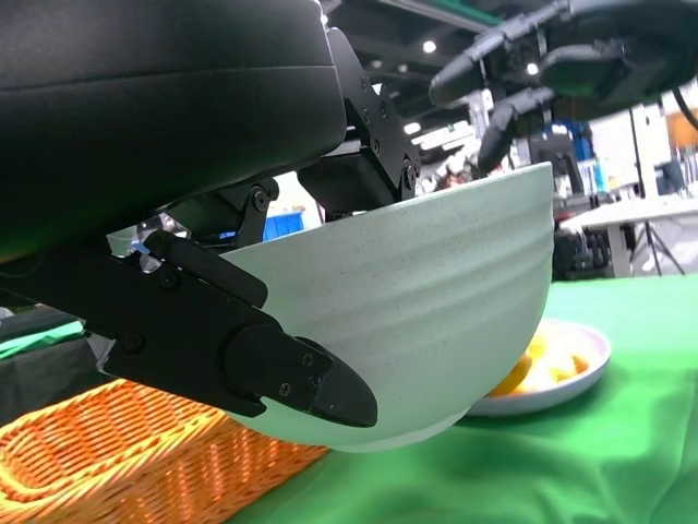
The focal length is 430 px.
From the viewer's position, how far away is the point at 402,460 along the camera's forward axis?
0.32 m

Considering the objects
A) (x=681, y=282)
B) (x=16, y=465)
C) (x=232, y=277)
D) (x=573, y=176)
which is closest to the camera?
(x=232, y=277)

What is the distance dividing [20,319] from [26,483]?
3.042 ft

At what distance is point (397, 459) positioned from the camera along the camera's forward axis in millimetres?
325

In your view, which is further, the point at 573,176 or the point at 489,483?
the point at 573,176

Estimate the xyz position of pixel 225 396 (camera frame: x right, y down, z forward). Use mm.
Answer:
(-24, 25, 79)

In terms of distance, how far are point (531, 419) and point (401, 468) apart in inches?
4.42

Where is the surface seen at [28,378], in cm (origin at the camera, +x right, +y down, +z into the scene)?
(-57.6, 20.2, 74.3)

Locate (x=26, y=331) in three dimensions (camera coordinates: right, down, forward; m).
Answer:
(-0.728, 0.151, 0.933)

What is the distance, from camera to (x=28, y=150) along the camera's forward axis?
0.146ft

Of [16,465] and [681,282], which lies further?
[681,282]

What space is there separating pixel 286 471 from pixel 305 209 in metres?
1.09

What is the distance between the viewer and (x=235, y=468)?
0.29m

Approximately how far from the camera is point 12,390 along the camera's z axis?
0.72 meters

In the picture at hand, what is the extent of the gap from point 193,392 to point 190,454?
0.21 meters

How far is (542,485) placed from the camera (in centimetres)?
26.1

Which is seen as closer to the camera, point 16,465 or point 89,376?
point 16,465

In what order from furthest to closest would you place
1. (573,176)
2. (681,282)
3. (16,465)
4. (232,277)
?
(573,176) → (681,282) → (16,465) → (232,277)

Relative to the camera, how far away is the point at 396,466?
31.5 cm

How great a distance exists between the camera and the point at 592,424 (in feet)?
1.03

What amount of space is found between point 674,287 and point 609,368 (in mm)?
299

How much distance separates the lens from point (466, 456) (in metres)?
0.31

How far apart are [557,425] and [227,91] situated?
348mm
